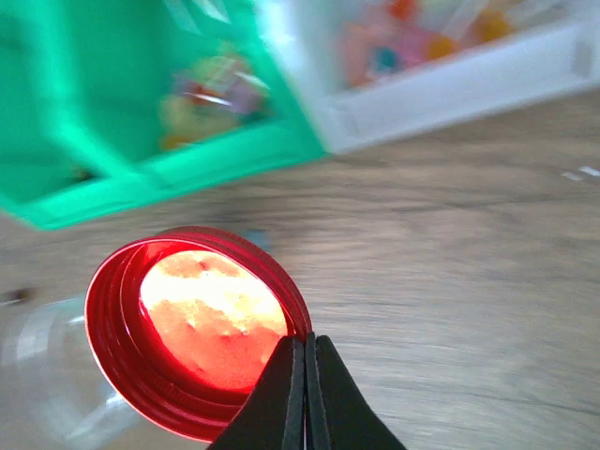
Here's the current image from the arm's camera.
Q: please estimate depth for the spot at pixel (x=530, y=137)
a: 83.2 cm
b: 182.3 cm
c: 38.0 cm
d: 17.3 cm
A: d
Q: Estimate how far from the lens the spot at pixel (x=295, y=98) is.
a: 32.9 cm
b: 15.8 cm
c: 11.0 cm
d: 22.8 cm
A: b
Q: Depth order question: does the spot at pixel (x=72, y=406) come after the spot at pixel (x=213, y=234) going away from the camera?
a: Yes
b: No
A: a
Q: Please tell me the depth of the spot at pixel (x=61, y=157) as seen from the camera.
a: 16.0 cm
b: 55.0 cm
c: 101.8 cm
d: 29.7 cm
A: d
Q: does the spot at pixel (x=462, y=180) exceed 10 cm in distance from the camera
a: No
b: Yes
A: b
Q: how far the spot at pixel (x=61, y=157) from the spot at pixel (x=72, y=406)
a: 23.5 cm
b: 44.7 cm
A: a
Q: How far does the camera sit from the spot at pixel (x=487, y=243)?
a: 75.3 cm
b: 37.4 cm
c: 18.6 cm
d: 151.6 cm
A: c
